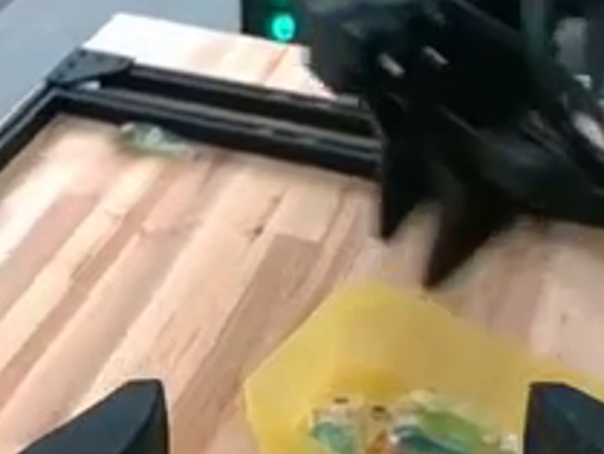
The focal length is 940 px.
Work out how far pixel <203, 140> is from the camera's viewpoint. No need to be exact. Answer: 0.81 meters.
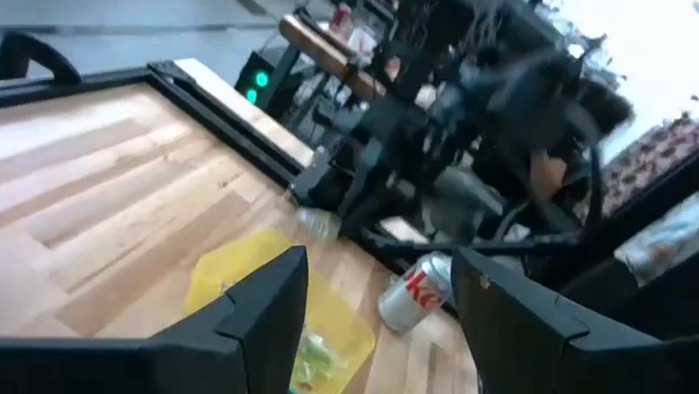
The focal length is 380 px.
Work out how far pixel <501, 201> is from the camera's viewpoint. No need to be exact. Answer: 1.90 meters.
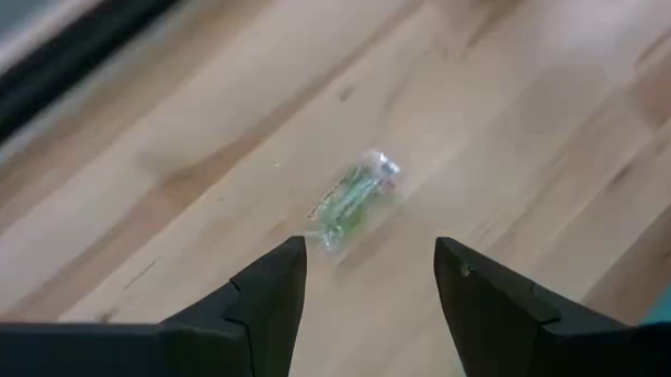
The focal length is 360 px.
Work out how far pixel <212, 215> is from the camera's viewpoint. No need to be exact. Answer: 0.22 meters.
